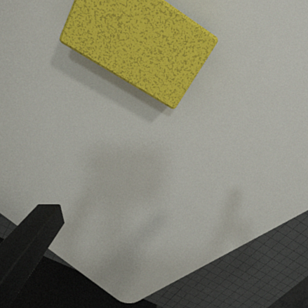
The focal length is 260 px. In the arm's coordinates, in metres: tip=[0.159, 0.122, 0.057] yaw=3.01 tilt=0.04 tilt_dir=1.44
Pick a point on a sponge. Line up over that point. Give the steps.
Sponge: at (137, 35)
Spot straight below the gripper: (190, 115)
Error right in the picture ≈ -0.033 m
Error up in the picture ≈ 0.063 m
Picture right, in the arm's axes = (cos(yaw), sin(yaw)) = (cos(3.01), sin(3.01)) = (-0.991, 0.131)
Picture up, in the arm's axes = (-sin(yaw), cos(yaw)) = (-0.131, -0.991)
Move = error right × picture right + error up × picture up = -0.033 × (-0.991, 0.131) + 0.063 × (-0.131, -0.991) = (0.024, -0.067) m
Goal = tip + move = (0.159, 0.122) + (0.024, -0.067) = (0.183, 0.055) m
Distance to move = √(0.024² + (-0.067)²) = 0.071 m
Lined up before the move (within 0.02 m)? 0.071 ≥ 0.02, so no
